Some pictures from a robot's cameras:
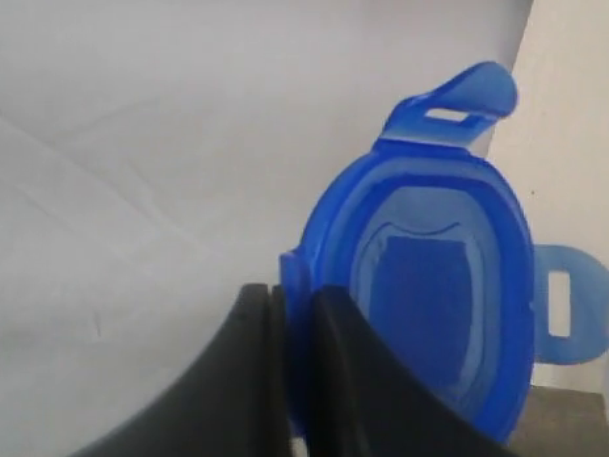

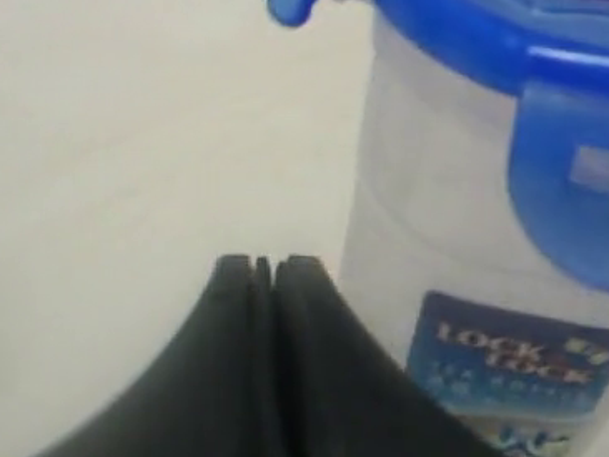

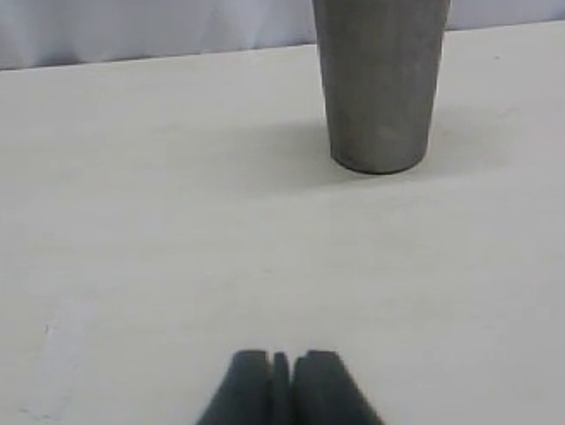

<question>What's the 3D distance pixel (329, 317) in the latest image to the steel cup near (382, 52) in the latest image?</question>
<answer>They're about 5.9 inches apart.</answer>
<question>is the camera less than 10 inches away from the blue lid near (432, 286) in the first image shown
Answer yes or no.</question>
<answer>Yes</answer>
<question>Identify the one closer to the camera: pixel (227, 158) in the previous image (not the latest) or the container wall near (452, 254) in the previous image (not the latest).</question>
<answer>That's the container wall near (452, 254) in the previous image (not the latest).</answer>
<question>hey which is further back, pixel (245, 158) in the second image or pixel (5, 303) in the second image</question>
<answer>Pixel (245, 158) in the second image sits farther back.</answer>
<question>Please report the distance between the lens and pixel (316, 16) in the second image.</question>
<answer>The depth is 17.5 inches.</answer>
